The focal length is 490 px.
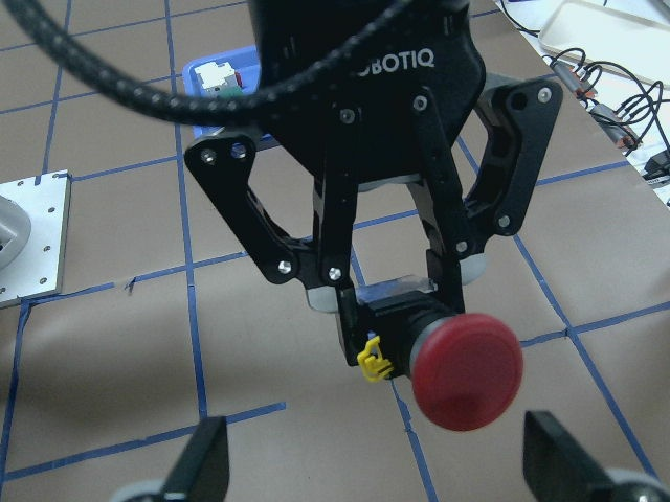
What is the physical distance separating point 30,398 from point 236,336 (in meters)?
0.271

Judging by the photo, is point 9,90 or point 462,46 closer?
point 462,46

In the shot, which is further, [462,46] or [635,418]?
[635,418]

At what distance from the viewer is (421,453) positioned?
554 mm

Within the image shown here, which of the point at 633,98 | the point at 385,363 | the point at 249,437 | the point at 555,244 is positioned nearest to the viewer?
the point at 385,363

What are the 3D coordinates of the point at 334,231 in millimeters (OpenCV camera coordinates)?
(-1, -7, 182)

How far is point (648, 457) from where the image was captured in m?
0.535

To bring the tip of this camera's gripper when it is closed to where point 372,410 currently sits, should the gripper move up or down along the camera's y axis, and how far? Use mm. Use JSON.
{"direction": "down", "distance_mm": 134}

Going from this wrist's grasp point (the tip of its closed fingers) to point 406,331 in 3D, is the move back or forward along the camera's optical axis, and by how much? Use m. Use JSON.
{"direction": "forward", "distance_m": 0.019}

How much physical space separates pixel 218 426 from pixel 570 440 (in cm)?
9.5

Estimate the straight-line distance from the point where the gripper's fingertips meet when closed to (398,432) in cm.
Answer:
44.1

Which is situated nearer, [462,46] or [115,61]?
[462,46]

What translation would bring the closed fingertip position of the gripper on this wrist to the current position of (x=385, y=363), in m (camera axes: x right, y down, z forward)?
(0.007, -0.014, 0.028)

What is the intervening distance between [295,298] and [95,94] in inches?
25.26

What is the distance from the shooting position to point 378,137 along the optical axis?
0.173 meters

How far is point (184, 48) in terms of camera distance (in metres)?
1.046

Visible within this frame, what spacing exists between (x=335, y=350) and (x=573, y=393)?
291mm

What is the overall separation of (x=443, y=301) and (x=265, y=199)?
2.003ft

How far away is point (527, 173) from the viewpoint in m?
0.191

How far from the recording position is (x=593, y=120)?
2.755 feet

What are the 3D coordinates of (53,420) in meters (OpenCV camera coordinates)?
(-0.353, 0.212, 0.605)

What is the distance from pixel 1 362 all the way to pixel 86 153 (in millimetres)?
398

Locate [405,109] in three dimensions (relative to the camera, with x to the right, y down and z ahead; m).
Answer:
(0.024, -0.050, 0.170)

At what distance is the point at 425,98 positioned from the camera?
16.9cm

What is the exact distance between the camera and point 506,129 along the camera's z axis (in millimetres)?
187

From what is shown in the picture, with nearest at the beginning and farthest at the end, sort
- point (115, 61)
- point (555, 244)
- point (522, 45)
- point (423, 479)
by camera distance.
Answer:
point (423, 479), point (555, 244), point (522, 45), point (115, 61)

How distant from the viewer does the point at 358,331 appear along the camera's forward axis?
0.647 feet
